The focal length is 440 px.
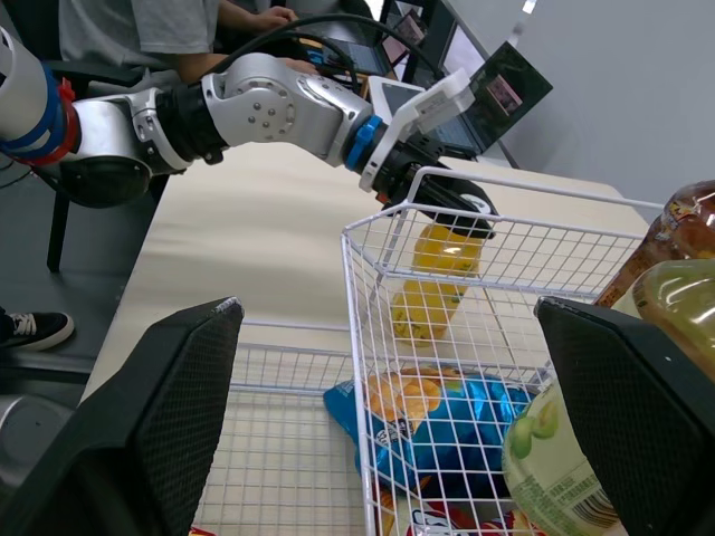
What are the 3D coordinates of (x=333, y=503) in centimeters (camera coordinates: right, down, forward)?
(-2.0, 16.1, 30.4)

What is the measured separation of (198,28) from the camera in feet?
2.808

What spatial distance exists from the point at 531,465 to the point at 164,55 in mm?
1032

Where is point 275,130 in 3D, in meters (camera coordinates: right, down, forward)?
(-0.068, -0.112, 0.343)

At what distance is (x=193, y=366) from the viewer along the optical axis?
0.236 ft

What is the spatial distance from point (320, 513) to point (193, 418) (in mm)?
265

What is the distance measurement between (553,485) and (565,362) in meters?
0.111

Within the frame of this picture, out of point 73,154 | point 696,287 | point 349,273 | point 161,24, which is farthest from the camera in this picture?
point 161,24

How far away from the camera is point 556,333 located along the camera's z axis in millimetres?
96

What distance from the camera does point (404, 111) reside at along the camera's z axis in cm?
32.0

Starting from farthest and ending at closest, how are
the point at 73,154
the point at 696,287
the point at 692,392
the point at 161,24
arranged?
the point at 161,24 > the point at 73,154 > the point at 696,287 > the point at 692,392

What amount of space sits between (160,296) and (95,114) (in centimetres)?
15.8

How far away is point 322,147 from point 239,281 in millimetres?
159

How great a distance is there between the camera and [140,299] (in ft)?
1.261

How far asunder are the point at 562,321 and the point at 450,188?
9.71 inches

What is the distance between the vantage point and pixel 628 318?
0.260 feet

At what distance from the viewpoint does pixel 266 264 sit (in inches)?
17.95

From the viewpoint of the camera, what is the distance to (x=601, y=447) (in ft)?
0.257

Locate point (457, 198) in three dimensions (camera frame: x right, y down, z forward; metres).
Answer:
(0.071, -0.055, 0.322)

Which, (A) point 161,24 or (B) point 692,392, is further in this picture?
(A) point 161,24

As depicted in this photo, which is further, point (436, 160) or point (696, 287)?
point (436, 160)

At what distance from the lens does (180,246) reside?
446mm
